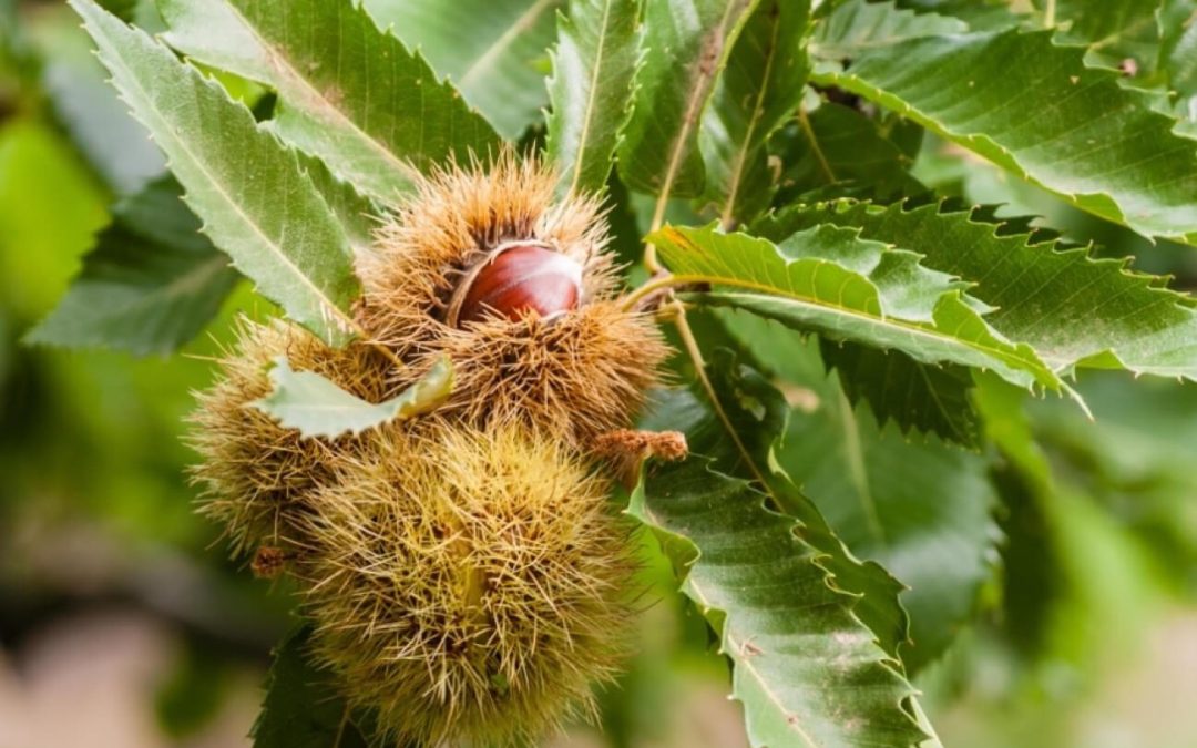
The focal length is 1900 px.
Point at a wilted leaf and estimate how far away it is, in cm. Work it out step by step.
Location: (346, 407)
Edges: (255, 405), (451, 390)
Apparent size = √((451 - 255)² + (405 - 390)²) = 197 px
Physical size ≈ 3.2 cm
Distance = focal length · physical size / apparent size = 1900 · 3.2 / 197 = 30.9 cm
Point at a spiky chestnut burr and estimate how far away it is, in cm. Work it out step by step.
Location: (469, 583)
Edges: (311, 504), (617, 659)
Apparent size = √((617 - 311)² + (659 - 504)²) = 343 px
Physical size ≈ 6.0 cm
Distance = focal length · physical size / apparent size = 1900 · 6.0 / 343 = 33.2 cm
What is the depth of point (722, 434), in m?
0.40
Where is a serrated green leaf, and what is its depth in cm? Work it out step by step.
Location: (842, 301)
Edges: (648, 237), (1059, 380)
Apparent size = √((1059 - 648)² + (380 - 237)²) = 435 px
Physical size ≈ 7.8 cm
Distance = focal length · physical size / apparent size = 1900 · 7.8 / 435 = 34.1 cm
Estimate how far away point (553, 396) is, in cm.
35.1
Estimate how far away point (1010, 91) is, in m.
0.41
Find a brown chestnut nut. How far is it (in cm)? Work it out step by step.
Location: (519, 285)
Edges: (450, 303), (581, 270)
Apparent size = √((581 - 450)² + (303 - 270)²) = 135 px
Physical size ≈ 2.5 cm
Distance = focal length · physical size / apparent size = 1900 · 2.5 / 135 = 35.2 cm
